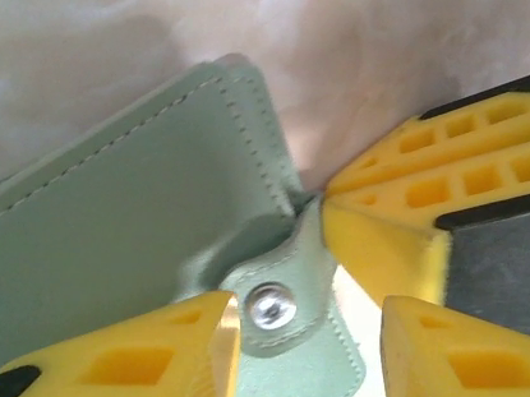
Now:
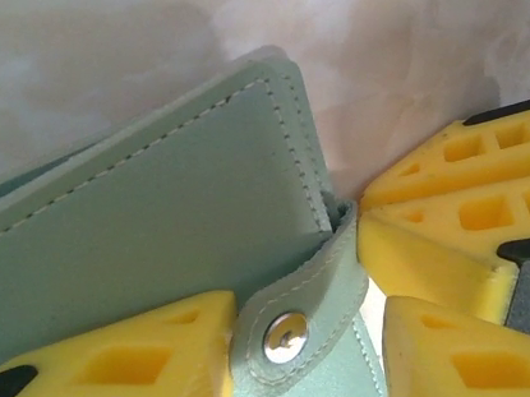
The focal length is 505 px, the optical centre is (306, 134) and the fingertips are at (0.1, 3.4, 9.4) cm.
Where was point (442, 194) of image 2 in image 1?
[393, 179]
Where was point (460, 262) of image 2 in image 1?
[403, 235]
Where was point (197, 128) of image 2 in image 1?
[157, 124]
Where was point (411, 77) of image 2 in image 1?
[364, 76]
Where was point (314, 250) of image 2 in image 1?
[280, 238]
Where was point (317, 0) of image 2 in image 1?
[267, 11]
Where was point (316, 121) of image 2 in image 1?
[276, 121]
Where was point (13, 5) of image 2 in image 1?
out of view
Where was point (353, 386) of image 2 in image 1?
[330, 363]
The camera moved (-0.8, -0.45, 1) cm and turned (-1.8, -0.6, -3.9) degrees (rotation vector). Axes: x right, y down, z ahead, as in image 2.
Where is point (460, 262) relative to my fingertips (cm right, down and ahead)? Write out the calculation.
In image 1: (403, 235)
Lens distortion: small
Corrected for the turn = (403, 235) rotated by (1.8, 0.6, 3.9) degrees = (401, 225)
Parallax in x = 401 - 460 = -59 px
Pixels from centre = 401 - 306 = 95 px
Depth = (focal length · move right - pixels from centre · move ahead) / parallax = (505 · (-0.8) - 95 · 1) / (-59) = (-404 - 95) / (-59) = -499 / (-59) = 8.5 cm
Right of the camera = (x - centre x) · depth / focal length = (460 - 306) · 8.5 / 505 = 2.6 cm
Down from the camera = (y - centre y) · depth / focal length = (262 - 134) · 8.5 / 505 = 2.2 cm
Offset = (right, down, depth) - fingertips = (2.6, 2.2, 8.5) - (0.1, 3.4, 9.4) = (2.5, -1.2, -0.9) cm
Between the fingers? maybe
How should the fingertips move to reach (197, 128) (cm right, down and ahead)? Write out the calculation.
In image 1: (157, 124)
Lens distortion: small
Corrected for the turn = (157, 124) rotated by (1.8, 0.6, 3.9) degrees = (164, 98)
Parallax in x = 164 - 197 = -33 px
Pixels from centre = 164 - 306 = -142 px
Depth = (focal length · move right - pixels from centre · move ahead) / parallax = (505 · (-0.8) - (-142) · 1) / (-33) = (-404 - (-142)) / (-33) = -262 / (-33) = 7.9 cm
Right of the camera = (x - centre x) · depth / focal length = (197 - 306) · 7.9 / 505 = -1.7 cm
Down from the camera = (y - centre y) · depth / focal length = (128 - 134) · 7.9 / 505 = -0.1 cm
Offset = (right, down, depth) - fingertips = (-1.7, -0.1, 7.9) - (0.1, 3.4, 9.4) = (-1.8, -3.5, -1.5) cm
Between the fingers? no
